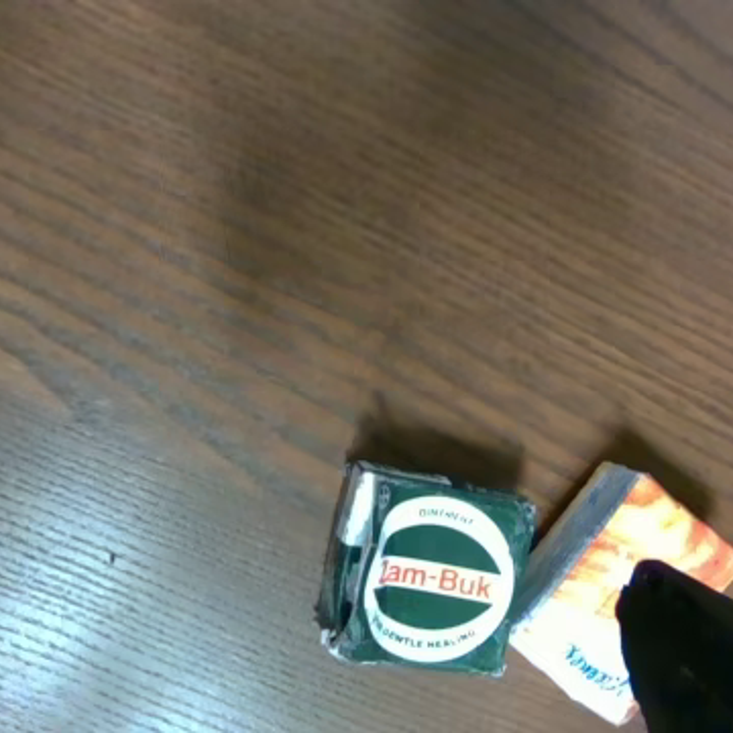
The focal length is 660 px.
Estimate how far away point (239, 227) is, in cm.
23.5
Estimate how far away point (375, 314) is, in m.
0.24
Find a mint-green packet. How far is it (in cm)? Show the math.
Position in the image: (432, 538)
Edges: (404, 665), (444, 479)
Size in pixels = √((444 - 404)² + (665 - 479)²) = 190 px
True size ≈ 6.2 cm
Distance = focal length × true size / size in pixels = 660 × 6.2 / 190 = 21.5 cm
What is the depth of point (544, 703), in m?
0.25
